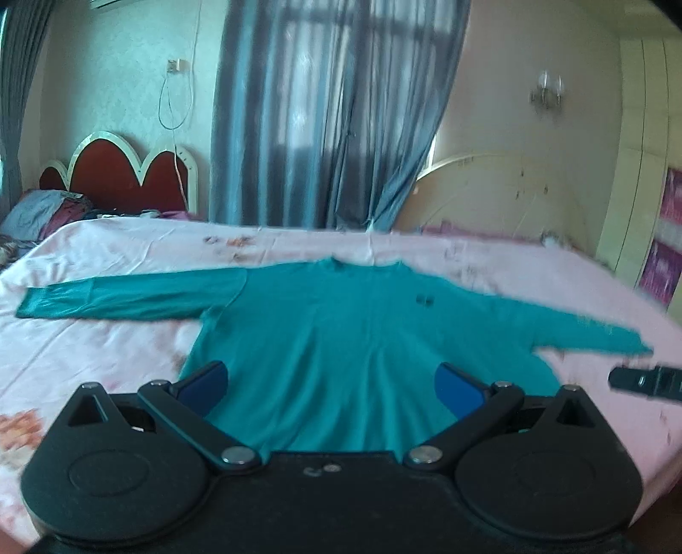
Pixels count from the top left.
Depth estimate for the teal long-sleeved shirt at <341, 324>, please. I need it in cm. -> Its depth is about 47.3 centimeters.
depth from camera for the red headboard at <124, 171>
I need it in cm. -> 163.3 centimeters.
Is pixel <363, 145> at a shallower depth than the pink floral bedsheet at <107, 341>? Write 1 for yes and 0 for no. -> 0
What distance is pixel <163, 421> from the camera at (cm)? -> That's 7.3 centimeters.
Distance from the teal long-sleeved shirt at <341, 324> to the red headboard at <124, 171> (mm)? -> Looks like 1975 millimeters.
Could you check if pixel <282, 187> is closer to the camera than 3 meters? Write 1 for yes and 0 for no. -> 1
